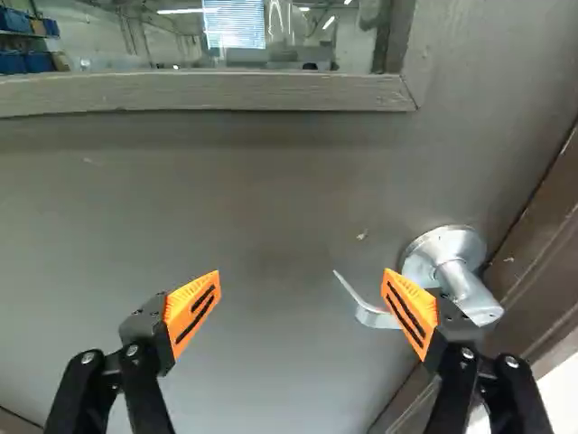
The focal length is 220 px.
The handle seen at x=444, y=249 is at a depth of 21.5 cm.
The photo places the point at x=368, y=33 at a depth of 14.1 cm.
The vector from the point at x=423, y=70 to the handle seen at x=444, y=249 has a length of 16.2 cm.
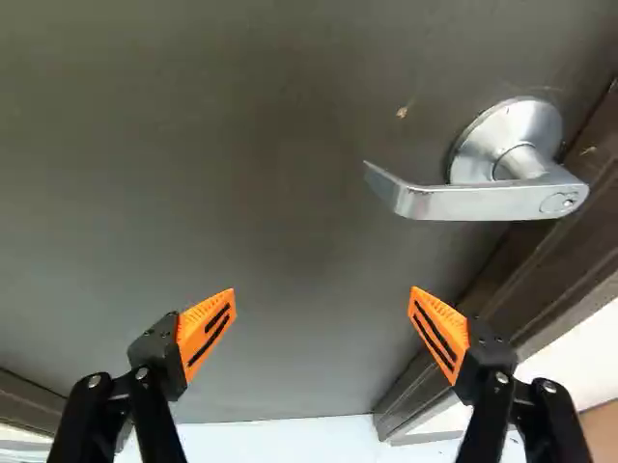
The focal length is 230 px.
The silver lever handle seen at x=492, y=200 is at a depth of 14.3 cm.
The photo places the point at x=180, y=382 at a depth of 11.7 cm.
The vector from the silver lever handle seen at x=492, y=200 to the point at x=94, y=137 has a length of 29.0 cm.
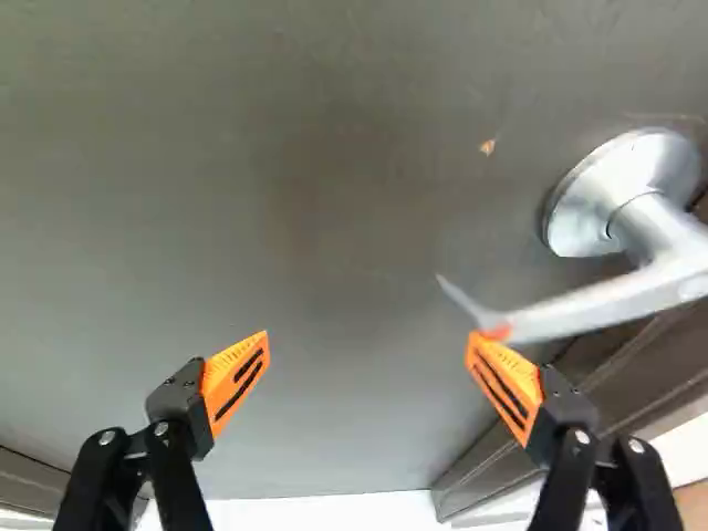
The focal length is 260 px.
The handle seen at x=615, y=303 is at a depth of 12.2 cm.
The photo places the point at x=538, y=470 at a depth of 34.8 cm.
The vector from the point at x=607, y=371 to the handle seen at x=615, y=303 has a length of 17.6 cm.
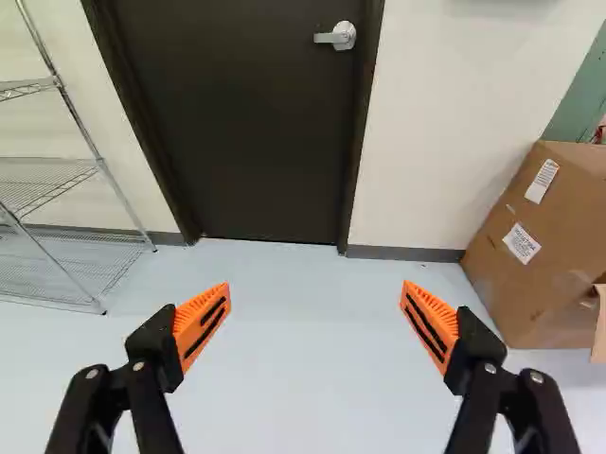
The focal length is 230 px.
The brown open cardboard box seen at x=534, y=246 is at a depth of 81.9 cm.
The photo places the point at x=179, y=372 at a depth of 12.1 cm.
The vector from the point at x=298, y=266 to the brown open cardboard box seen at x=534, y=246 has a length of 100.5 cm.
